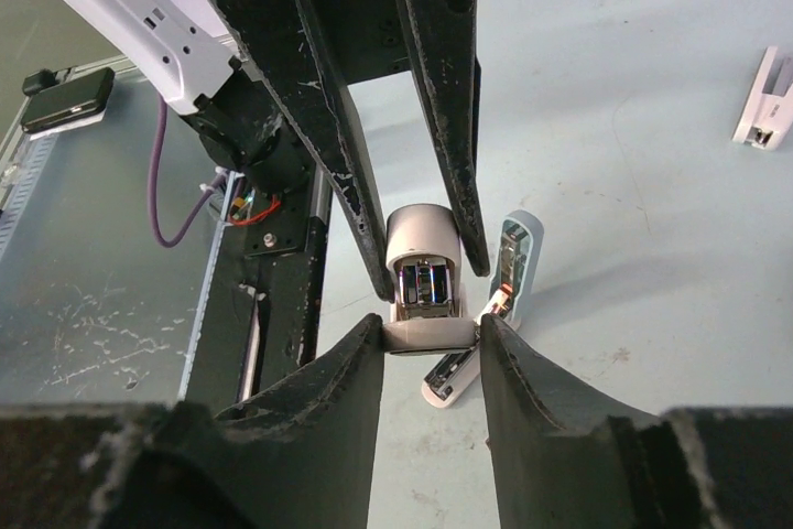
| the stubby white stapler at (770, 110) sideways correction | Right 29.0 cm. |
| distance camera to the stubby white stapler at (770, 110) | 40.2 cm. |
